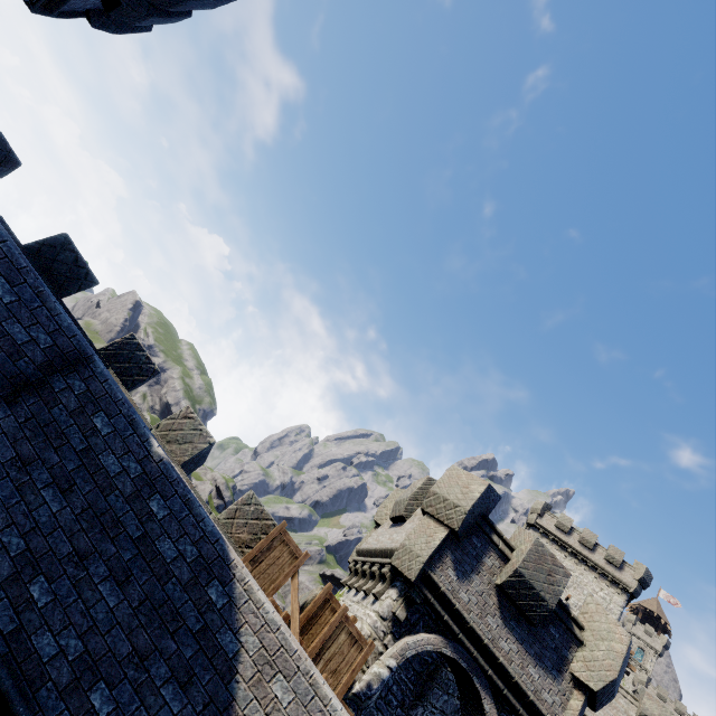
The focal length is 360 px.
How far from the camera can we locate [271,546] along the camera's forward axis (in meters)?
8.75

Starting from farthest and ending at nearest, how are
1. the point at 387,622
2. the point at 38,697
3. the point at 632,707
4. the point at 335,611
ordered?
1. the point at 632,707
2. the point at 387,622
3. the point at 335,611
4. the point at 38,697

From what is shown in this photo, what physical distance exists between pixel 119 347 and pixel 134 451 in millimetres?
5831

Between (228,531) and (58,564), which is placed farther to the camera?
(228,531)

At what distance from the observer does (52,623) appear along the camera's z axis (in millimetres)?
4395

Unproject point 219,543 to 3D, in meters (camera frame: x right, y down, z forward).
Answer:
(-2.02, 2.71, 5.23)

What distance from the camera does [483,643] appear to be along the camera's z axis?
9.25 meters

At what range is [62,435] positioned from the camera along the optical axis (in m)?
5.32

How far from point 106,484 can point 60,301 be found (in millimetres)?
6057

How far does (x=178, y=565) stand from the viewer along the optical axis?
4.98 m

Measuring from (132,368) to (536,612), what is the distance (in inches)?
509

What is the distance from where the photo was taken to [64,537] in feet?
15.7

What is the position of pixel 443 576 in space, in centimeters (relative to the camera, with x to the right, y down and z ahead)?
(233, 597, 977)

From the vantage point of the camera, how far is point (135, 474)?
5344 millimetres

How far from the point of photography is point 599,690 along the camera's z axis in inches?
356

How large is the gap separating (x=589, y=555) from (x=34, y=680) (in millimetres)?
47229

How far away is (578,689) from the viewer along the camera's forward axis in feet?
30.6

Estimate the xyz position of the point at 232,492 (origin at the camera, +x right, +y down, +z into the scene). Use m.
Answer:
(-24.54, 26.29, 69.81)

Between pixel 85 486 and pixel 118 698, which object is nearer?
pixel 118 698

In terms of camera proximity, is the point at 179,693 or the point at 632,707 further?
the point at 632,707

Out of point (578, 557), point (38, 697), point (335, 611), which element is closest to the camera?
point (38, 697)

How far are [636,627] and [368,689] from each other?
318 ft

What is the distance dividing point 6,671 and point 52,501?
183cm
